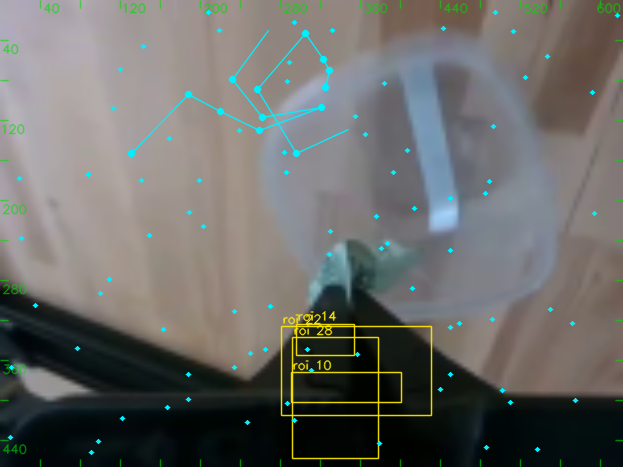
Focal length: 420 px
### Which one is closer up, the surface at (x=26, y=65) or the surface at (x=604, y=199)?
The surface at (x=604, y=199)

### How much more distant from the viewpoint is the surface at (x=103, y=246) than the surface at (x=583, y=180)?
136 millimetres

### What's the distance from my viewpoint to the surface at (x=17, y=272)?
363 millimetres

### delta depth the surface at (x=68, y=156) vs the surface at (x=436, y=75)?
99 millimetres

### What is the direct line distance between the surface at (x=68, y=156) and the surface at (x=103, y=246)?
69 millimetres

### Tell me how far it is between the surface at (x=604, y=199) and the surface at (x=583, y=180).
11 millimetres

